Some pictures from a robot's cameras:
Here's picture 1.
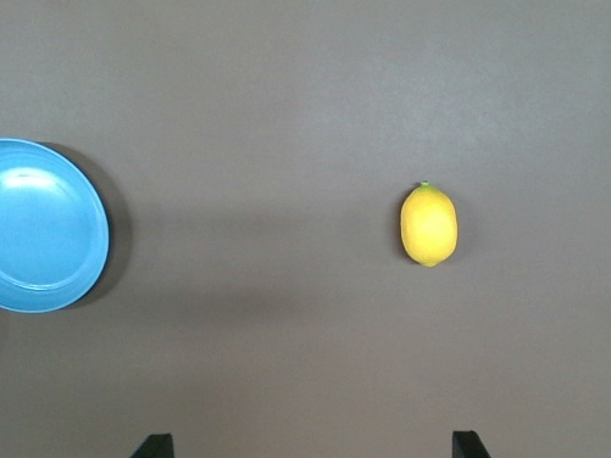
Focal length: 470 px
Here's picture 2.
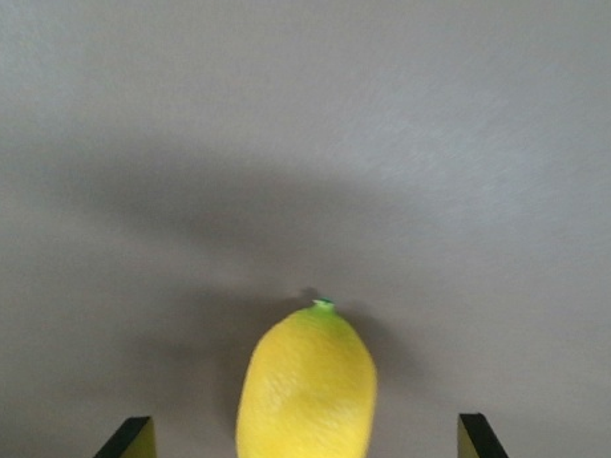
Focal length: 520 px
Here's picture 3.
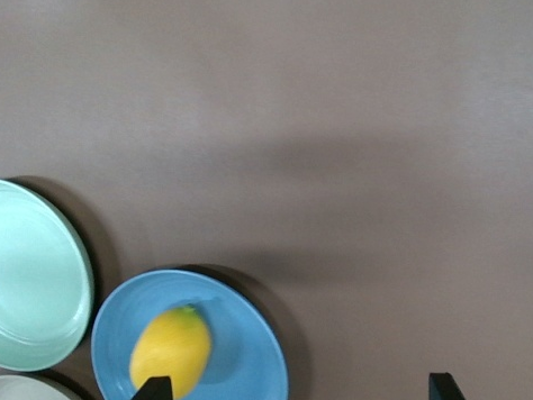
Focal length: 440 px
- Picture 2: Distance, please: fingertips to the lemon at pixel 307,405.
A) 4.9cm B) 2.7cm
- A
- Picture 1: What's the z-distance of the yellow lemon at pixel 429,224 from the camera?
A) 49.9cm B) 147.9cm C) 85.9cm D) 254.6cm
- A
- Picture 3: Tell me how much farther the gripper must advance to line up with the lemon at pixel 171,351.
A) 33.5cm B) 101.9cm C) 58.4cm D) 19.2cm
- D
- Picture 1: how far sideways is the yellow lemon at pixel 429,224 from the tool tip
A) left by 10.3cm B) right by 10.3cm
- B
